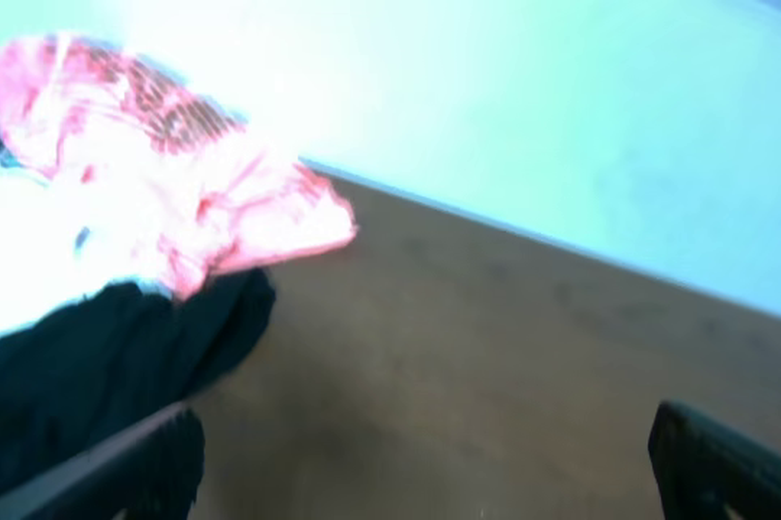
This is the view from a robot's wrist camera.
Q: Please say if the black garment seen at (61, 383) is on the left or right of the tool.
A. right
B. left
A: B
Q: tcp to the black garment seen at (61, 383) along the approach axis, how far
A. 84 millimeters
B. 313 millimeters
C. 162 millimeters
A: C
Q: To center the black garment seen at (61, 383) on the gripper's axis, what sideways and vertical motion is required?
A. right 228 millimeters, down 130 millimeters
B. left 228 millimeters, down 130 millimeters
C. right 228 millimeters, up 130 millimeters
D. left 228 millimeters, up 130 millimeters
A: B
